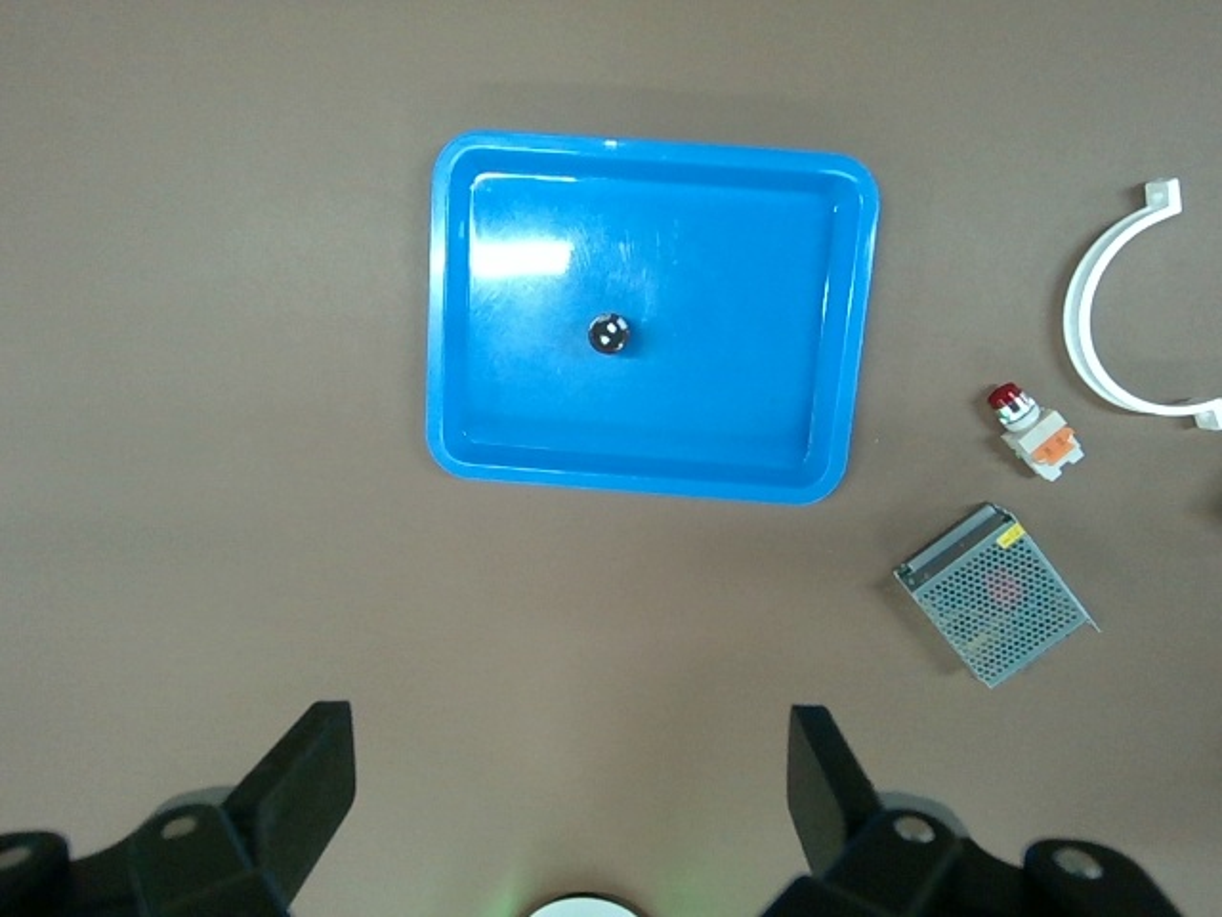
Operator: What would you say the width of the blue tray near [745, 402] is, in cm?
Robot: roughly 33.2cm
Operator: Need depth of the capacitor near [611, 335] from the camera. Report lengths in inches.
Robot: roughly 21.6in
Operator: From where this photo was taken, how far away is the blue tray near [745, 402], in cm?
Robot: roughly 60.1cm
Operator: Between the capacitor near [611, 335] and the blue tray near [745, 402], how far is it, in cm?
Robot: roughly 12.8cm
